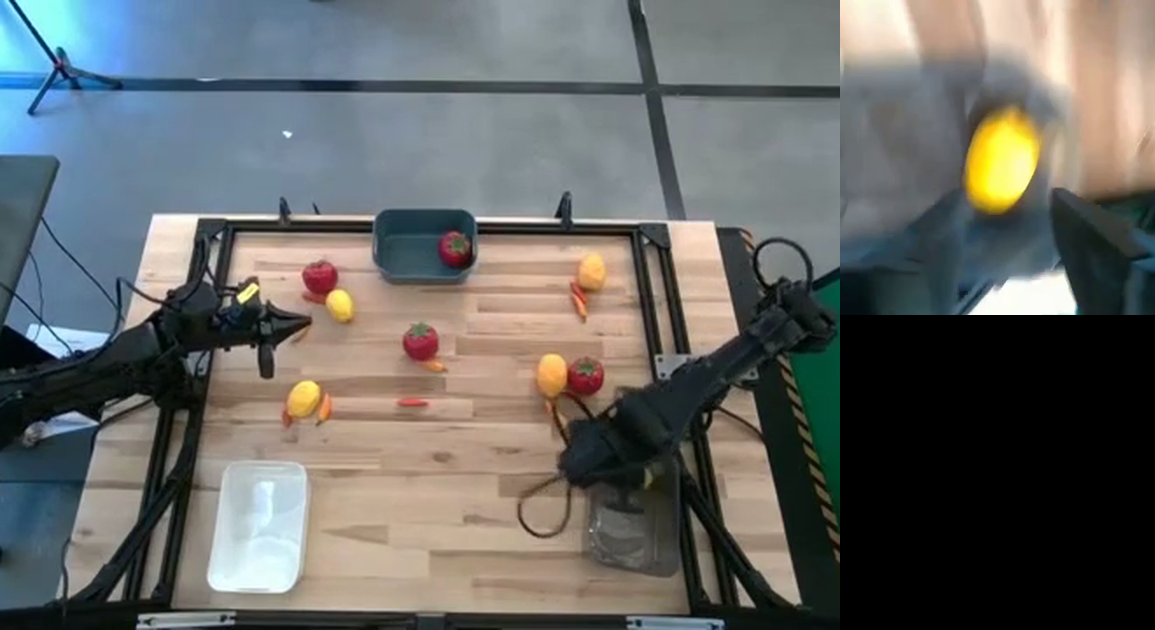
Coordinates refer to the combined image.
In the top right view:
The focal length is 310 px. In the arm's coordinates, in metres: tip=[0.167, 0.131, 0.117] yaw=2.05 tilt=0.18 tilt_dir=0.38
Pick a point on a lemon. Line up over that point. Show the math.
Lemon: at (1000, 171)
Going straight down, the gripper lands at: (1003, 83)
Gap right in the picture ≈ -0.002 m
Gap up in the picture ≈ -0.036 m
Picture right, in the arm's axes = (cos(yaw), sin(yaw)) = (cos(2.05), sin(2.05)) = (-0.461, 0.887)
Picture up, in the arm's axes = (-sin(yaw), cos(yaw)) = (-0.887, -0.461)
Move = gap right × picture right + gap up × picture up = -0.002 × (-0.461, 0.887) + (-0.036) × (-0.887, -0.461) = (0.033, 0.015) m
New position = tip + move = (0.167, 0.131) + (0.033, 0.015) = (0.200, 0.146) m
Length of the move = √(0.033² + 0.015²) = 0.036 m
Already lined up (within 0.02 m)? 0.036 ≥ 0.02, so no
